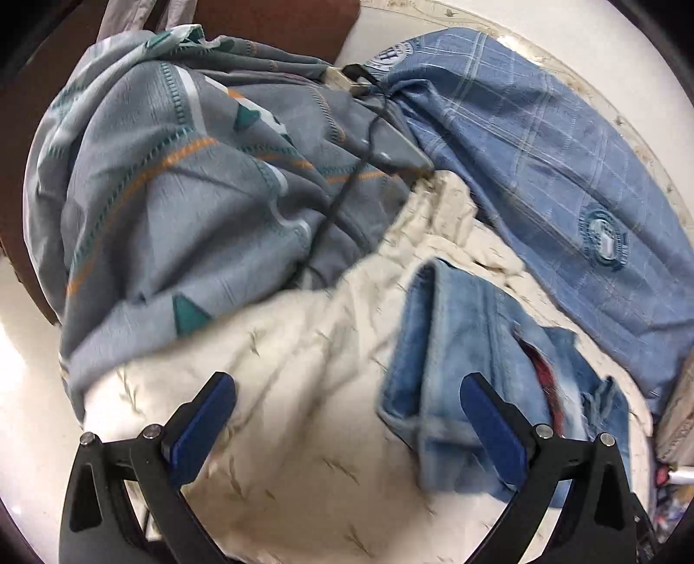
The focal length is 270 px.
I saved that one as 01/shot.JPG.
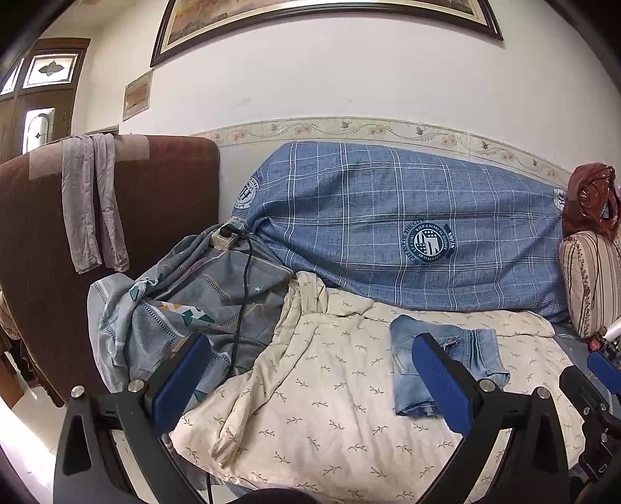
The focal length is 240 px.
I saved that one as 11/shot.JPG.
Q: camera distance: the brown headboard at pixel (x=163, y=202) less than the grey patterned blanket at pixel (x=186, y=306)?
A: no
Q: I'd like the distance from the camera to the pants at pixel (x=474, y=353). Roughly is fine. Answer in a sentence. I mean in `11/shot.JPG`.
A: In camera coordinates, the pants at pixel (x=474, y=353) have a depth of 345 millimeters.
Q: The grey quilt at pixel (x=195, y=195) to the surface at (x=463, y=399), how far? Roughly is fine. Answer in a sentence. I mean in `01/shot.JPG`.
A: The actual distance between the grey quilt at pixel (x=195, y=195) and the surface at (x=463, y=399) is close to 154 millimeters.
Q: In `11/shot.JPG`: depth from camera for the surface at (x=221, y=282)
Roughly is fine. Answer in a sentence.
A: In camera coordinates, the surface at (x=221, y=282) has a depth of 481 millimeters.
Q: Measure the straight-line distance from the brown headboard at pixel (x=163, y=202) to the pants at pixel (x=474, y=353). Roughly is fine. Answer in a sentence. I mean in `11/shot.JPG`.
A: The real-world distance between the brown headboard at pixel (x=163, y=202) and the pants at pixel (x=474, y=353) is approximately 978 millimeters.
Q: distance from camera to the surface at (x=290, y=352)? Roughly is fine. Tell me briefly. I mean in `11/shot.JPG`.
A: The surface at (x=290, y=352) sits 462 millimeters from the camera.
